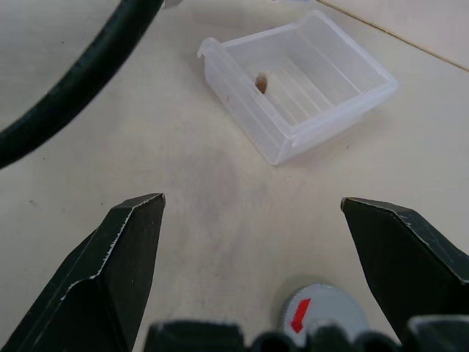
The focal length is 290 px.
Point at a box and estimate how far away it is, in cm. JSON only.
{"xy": [314, 88], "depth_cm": 24.3}
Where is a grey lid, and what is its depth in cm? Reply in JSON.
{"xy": [322, 312], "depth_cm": 15.8}
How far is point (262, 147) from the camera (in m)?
0.199
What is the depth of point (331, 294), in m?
0.163
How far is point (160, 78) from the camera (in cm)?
22.4
